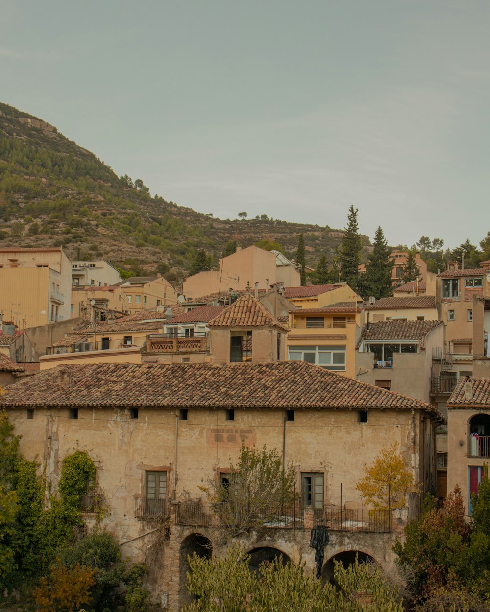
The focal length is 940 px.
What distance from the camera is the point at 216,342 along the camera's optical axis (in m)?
44.7

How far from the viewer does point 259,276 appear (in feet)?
261

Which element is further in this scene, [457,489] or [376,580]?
[457,489]

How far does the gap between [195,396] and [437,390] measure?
18967mm

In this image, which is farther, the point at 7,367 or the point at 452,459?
the point at 7,367

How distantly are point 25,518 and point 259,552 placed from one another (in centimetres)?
1048

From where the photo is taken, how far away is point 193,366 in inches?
1722

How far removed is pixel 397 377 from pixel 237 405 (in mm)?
15381

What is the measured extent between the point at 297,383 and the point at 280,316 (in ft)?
65.5

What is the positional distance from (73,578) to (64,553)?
6.96 feet

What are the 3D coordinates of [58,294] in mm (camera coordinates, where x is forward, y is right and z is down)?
(79438, -15838, -934)

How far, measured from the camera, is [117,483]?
134 feet

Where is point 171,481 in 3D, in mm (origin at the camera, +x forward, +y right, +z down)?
(40125, -3135, 7518)

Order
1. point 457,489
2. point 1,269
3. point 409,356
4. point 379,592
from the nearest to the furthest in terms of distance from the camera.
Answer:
point 379,592
point 457,489
point 409,356
point 1,269

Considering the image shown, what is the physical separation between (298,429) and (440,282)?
1291 inches

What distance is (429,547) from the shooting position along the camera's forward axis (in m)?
32.8

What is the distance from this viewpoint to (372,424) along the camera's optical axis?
3800 centimetres

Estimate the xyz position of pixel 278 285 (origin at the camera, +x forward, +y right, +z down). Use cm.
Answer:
(7481, 264, -162)

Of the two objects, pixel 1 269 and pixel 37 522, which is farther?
pixel 1 269

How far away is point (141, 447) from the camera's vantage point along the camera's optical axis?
4091 centimetres

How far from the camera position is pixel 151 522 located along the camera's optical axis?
3981cm

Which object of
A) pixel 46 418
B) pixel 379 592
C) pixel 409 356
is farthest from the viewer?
pixel 409 356

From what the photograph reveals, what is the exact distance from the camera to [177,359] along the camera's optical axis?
5147 centimetres
